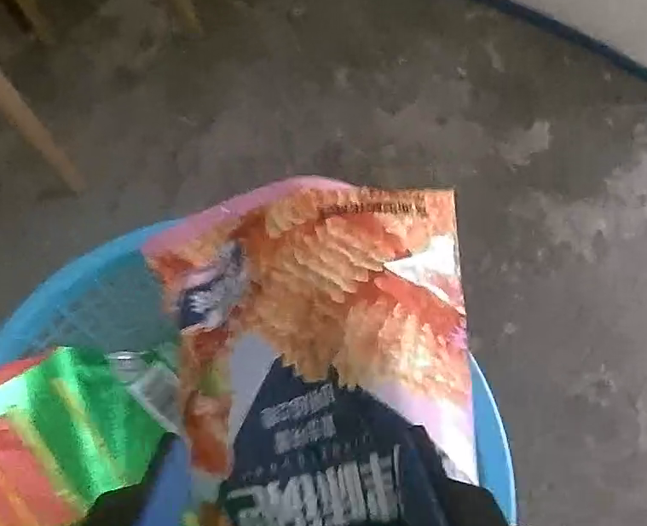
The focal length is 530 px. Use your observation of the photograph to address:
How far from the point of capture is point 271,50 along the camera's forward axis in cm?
67.2

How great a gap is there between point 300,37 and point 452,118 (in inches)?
10.39

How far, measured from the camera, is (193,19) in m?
0.722

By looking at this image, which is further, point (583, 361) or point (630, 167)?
point (630, 167)

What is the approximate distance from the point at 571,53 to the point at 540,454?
0.500 metres

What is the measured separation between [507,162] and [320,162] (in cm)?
19.2

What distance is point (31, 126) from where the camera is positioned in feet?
1.616

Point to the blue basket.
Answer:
[496,436]

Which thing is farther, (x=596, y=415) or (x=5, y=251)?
(x=5, y=251)

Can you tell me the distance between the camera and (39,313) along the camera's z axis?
0.751ft

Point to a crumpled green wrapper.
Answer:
(6,453)

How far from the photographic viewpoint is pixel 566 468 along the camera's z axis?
1.121 ft

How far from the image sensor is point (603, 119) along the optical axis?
0.516 metres

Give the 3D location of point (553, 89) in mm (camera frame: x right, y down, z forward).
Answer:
(270, -208, 551)

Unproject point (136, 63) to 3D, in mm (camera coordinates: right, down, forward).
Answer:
(-279, -312, 728)

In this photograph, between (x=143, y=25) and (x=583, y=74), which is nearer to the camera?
(x=583, y=74)

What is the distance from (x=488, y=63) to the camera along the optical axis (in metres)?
0.590

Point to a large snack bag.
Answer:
(347, 368)

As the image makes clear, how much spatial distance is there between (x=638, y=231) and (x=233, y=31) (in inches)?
23.66

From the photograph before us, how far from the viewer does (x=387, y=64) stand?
615 mm
